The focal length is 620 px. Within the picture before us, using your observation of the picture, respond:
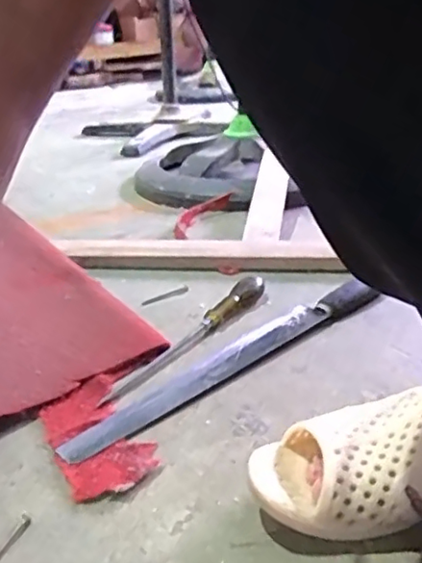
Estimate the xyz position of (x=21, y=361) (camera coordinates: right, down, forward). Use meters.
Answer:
(-0.182, 0.077, 0.581)

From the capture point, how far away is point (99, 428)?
0.54m

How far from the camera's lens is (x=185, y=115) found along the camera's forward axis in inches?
76.22

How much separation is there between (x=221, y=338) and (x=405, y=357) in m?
0.20

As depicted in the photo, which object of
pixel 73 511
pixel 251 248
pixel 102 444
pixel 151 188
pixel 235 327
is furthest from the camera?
pixel 151 188

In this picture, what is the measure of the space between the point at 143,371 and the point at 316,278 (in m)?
0.28

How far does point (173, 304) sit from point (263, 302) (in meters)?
0.12

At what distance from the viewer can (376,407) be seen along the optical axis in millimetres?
472

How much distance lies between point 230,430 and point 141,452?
8.2cm

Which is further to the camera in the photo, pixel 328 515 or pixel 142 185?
pixel 142 185

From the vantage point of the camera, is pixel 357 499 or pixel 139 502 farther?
pixel 139 502

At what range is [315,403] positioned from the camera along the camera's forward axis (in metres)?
0.57

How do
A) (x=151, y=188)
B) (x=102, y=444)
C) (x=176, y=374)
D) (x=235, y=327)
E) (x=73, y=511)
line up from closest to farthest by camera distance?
(x=73, y=511) < (x=102, y=444) < (x=176, y=374) < (x=235, y=327) < (x=151, y=188)

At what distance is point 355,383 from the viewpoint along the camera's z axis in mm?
597

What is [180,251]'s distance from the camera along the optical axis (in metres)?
0.90

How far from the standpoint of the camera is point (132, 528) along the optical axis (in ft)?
1.43

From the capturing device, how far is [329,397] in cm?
57.6

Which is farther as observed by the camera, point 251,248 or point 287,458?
point 251,248

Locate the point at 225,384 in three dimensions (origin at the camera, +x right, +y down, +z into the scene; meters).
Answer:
(0.014, 0.101, 0.599)

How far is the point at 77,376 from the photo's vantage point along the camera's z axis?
1.978 ft

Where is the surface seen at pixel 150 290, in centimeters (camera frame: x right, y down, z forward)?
(-8.1, 1.2, 81.9)

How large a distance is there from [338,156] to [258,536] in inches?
10.64

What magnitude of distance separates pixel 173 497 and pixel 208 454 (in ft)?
0.18
